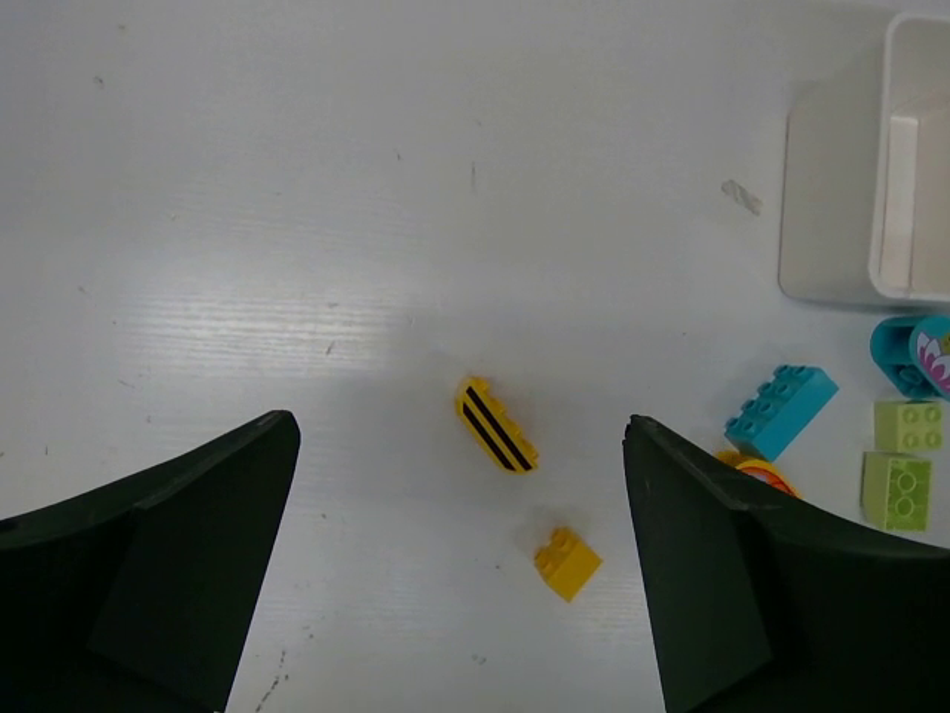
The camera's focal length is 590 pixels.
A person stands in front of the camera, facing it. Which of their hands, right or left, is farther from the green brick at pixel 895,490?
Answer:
right
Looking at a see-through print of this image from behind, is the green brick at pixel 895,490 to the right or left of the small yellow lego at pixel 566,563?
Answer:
left
